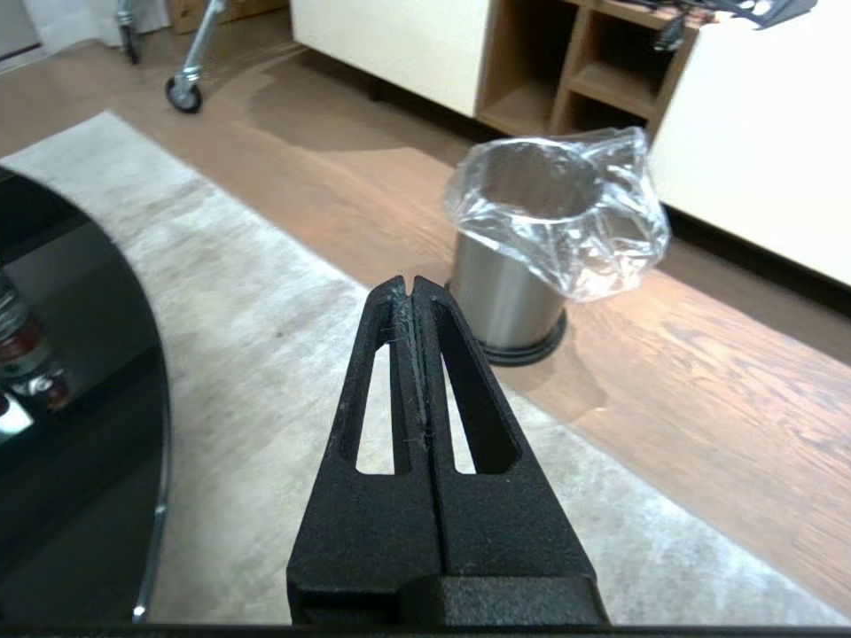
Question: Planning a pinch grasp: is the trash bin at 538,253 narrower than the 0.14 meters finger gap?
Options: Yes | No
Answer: No

